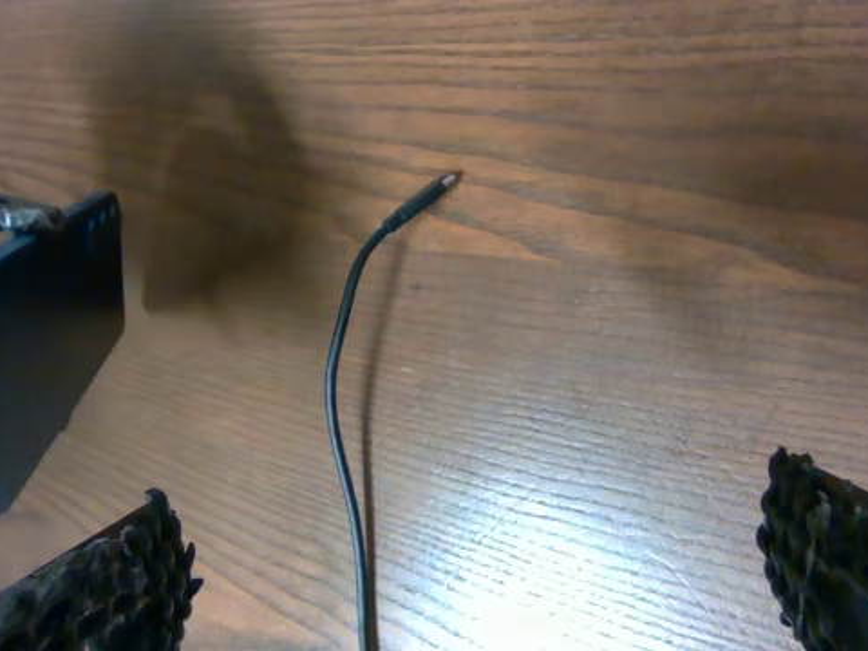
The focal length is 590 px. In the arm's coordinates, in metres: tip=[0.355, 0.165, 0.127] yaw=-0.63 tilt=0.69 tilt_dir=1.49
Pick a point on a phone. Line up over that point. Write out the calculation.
Phone: pixel (28, 310)
Going straight down, the gripper lands at: (600, 466)
Error right in the image ≈ -0.158 m
Error up in the image ≈ 0.050 m
Image right, in the arm's axes = (cos(yaw), sin(yaw)) = (cos(-0.63), sin(-0.63)) = (0.808, -0.589)
Image up, in the arm's axes = (-sin(yaw), cos(yaw)) = (0.589, 0.808)
Move = error right × image right + error up × image up = -0.158 × (0.808, -0.589) + 0.050 × (0.589, 0.808) = (-0.098, 0.133) m
New position = tip + move = (0.355, 0.165) + (-0.098, 0.133) = (0.257, 0.298) m
Length of the move = √((-0.098)² + 0.133²) = 0.165 m
Lined up before moving (within 0.02 m)? 0.165 ≥ 0.02, so no
